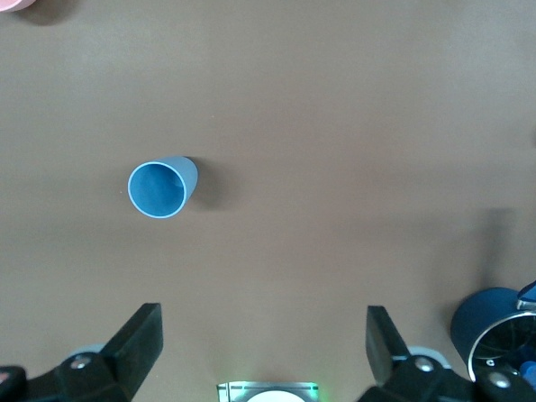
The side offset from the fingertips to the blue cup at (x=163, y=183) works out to 18 centimetres to the left.
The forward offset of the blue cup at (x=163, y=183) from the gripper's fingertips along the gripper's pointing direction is 39 centimetres.
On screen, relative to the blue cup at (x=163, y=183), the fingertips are lower.
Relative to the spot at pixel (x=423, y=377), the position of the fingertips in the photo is higher.
